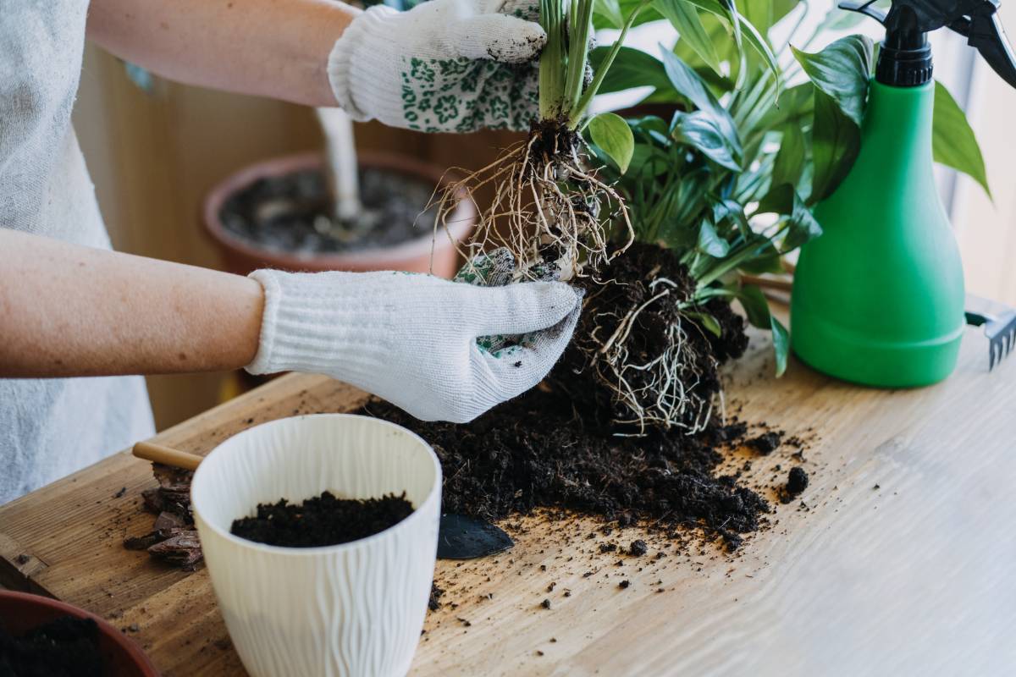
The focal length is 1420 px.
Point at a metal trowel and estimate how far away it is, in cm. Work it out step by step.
Pixel: (469, 538)
Edges: (438, 536), (514, 541)
Apparent size = √((514 - 438)² + (541 - 536)²) = 76 px
Physical size ≈ 4.6 cm
Distance from the camera = focal length × physical size / apparent size = 1420 × 4.6 / 76 = 85.9 cm
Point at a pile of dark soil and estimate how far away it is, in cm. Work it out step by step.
Pixel: (586, 469)
Edges: (364, 411), (766, 503)
Apparent size = √((766 - 364)² + (503 - 411)²) = 412 px
Physical size ≈ 26.2 cm
Distance from the camera = focal length × physical size / apparent size = 1420 × 26.2 / 412 = 90.3 cm
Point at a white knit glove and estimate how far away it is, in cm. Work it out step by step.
Pixel: (415, 337)
Edges: (262, 325), (564, 346)
Apparent size = √((564 - 262)² + (346 - 325)²) = 303 px
Physical size ≈ 17.2 cm
Distance from the camera = focal length × physical size / apparent size = 1420 × 17.2 / 303 = 80.6 cm
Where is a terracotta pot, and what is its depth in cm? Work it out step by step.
Pixel: (340, 261)
Edges: (204, 218), (471, 230)
Apparent size = √((471 - 204)² + (230 - 218)²) = 267 px
Physical size ≈ 29.2 cm
Distance from the camera = focal length × physical size / apparent size = 1420 × 29.2 / 267 = 155.3 cm
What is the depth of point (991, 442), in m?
0.927
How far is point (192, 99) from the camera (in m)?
1.752
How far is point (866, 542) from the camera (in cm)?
84.5
